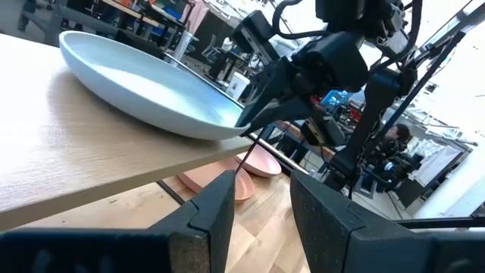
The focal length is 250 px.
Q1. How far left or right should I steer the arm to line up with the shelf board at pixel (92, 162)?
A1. 9.4 cm to the left

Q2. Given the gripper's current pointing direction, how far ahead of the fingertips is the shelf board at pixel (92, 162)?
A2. 2.5 cm

